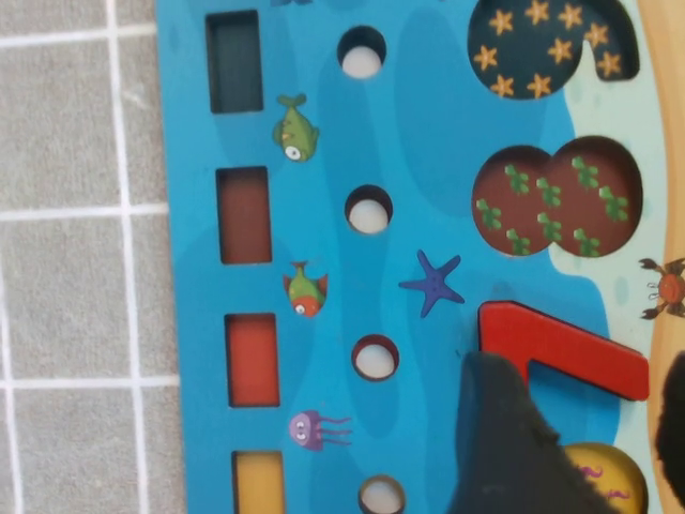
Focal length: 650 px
[INFO] real distance pixel (405, 131) to pixel (52, 46): 9.8 centimetres
[INFO] depth of pixel (147, 199): 17.4 centimetres
[INFO] measured distance pixel (147, 199) to pixel (181, 77): 3.3 centimetres
[INFO] pixel (280, 351) camera distance: 16.5 centimetres
[INFO] pixel (93, 253) distance from viewpoint: 17.8 centimetres
[INFO] camera depth of pixel (52, 46): 17.7 centimetres
